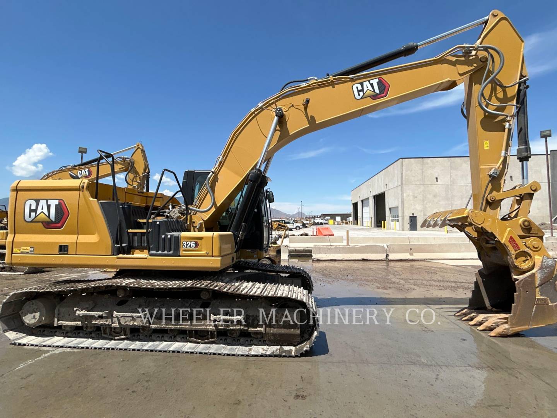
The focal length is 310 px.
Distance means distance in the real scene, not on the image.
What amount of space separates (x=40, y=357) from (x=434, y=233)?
27.7 m

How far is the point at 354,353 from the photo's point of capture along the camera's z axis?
162 inches

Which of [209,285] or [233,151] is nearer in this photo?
[209,285]

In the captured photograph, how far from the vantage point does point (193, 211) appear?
485 centimetres

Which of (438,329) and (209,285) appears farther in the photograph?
(438,329)

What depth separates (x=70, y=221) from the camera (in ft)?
14.8

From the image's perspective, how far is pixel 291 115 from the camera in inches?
198

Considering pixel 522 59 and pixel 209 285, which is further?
pixel 522 59

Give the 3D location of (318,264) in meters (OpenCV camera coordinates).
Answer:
(1.58, 2.16, 12.29)

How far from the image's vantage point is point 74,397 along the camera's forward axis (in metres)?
3.14

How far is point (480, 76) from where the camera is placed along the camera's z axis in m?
5.04

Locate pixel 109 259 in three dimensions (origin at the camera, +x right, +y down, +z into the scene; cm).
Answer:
(-238, 72, 443)

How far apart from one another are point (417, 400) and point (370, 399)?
17.8 inches

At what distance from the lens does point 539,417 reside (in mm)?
2787

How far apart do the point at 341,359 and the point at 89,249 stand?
3751mm

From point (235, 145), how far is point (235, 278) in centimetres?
208

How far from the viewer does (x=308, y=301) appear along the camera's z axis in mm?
4156

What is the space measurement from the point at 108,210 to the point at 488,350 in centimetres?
558

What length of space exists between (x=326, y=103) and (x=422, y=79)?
1.58m

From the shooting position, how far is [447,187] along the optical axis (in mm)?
32969

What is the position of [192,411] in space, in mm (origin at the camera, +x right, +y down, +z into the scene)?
(-793, 1865, 2895)
